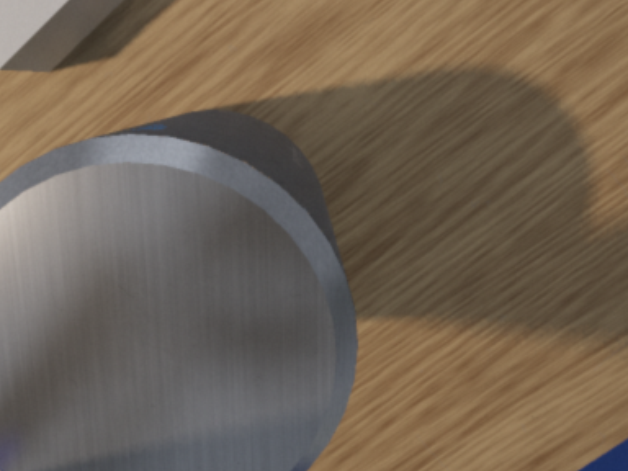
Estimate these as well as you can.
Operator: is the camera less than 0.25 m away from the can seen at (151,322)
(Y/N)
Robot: Y
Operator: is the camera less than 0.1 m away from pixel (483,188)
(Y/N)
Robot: N
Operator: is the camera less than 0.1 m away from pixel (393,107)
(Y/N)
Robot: N
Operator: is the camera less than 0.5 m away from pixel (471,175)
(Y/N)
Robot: Y
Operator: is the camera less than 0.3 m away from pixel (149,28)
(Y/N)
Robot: Y
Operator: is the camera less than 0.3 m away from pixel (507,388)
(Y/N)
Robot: Y
